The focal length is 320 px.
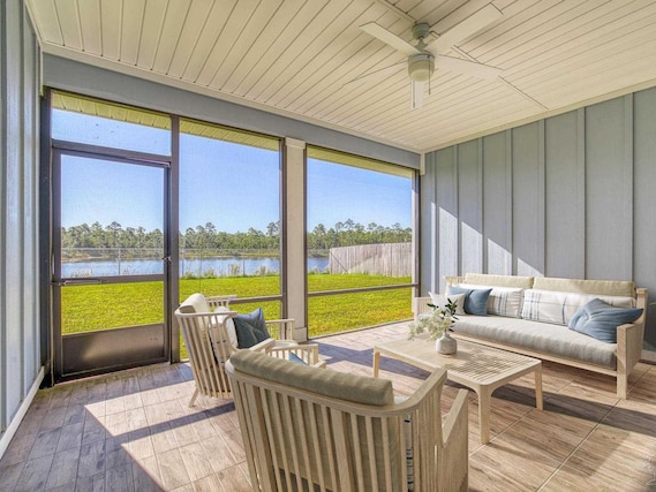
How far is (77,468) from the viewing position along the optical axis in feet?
6.22

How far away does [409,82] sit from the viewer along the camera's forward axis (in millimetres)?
3353

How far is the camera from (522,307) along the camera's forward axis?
12.5 ft

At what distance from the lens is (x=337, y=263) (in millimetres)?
4869

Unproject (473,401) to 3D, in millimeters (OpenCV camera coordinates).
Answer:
(1202, 1285, 2633)

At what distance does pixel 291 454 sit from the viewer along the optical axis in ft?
3.64

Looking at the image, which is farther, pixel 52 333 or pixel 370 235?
pixel 370 235

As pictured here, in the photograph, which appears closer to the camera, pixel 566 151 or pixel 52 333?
pixel 52 333

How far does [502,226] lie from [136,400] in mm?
4751

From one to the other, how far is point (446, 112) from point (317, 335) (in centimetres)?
343

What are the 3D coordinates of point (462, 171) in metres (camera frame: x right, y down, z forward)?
(2.15, -1.19, 5.08)

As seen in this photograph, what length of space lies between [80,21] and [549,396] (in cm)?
482

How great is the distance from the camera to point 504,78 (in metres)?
3.28

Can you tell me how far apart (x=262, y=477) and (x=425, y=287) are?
4.86 m

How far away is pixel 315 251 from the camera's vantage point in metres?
4.61

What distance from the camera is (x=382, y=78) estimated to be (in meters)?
3.30

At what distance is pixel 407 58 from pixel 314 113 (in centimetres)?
183

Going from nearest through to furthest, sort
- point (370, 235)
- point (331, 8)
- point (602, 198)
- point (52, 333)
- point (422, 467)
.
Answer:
1. point (422, 467)
2. point (331, 8)
3. point (52, 333)
4. point (602, 198)
5. point (370, 235)

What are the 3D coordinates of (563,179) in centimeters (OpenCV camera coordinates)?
(297, -84, 399)

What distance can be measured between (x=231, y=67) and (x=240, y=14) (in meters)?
0.80

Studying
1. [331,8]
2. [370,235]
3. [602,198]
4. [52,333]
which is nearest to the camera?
[331,8]

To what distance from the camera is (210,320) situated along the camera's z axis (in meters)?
2.33

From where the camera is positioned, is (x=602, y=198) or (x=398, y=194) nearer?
(x=602, y=198)
